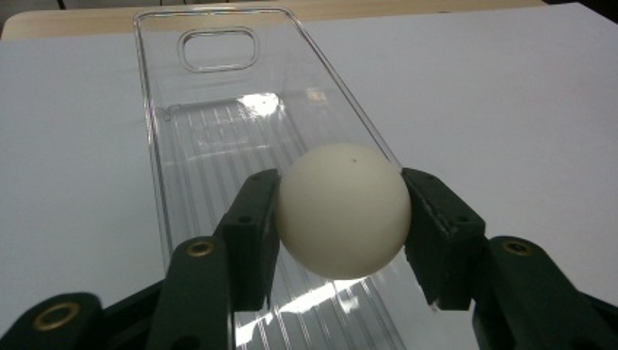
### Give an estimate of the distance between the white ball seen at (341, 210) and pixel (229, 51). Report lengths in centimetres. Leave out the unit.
20

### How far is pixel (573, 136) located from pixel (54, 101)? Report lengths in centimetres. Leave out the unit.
44

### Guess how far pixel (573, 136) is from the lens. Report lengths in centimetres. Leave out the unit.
29

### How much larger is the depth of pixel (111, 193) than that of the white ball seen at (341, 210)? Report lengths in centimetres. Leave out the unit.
12

